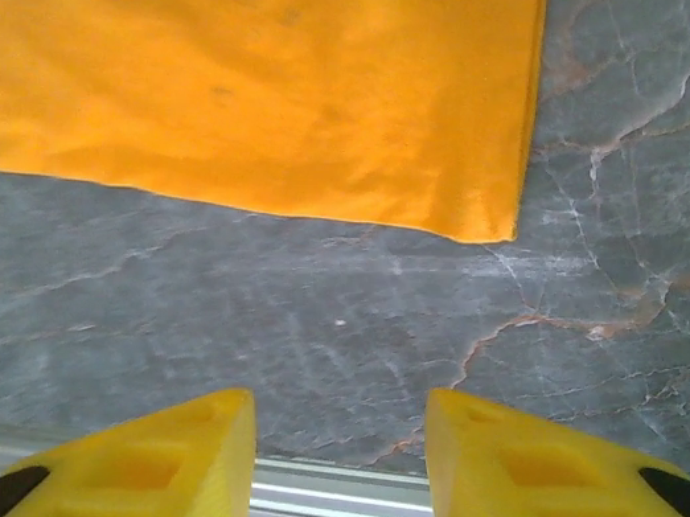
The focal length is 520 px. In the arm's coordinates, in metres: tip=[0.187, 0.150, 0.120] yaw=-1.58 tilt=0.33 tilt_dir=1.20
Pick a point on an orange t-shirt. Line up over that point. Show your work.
Orange t-shirt: at (243, 39)
Spot straight below the gripper: (430, 225)
Gap right in the picture ≈ -0.069 m
Gap up in the picture ≈ 0.064 m
Picture right, in the arm's axes = (cos(yaw), sin(yaw)) = (cos(-1.58), sin(-1.58)) = (-0.009, -1.000)
Picture up, in the arm's axes = (-sin(yaw), cos(yaw)) = (1.000, -0.009)
Move = gap right × picture right + gap up × picture up = -0.069 × (-0.009, -1.000) + 0.064 × (1.000, -0.009) = (0.065, 0.068) m
Target = tip + move = (0.187, 0.150) + (0.065, 0.068) = (0.252, 0.218) m
Distance to move = √(0.065² + 0.068²) = 0.094 m
Lined up to begin with (within 0.02 m)? 0.094 ≥ 0.02, so no
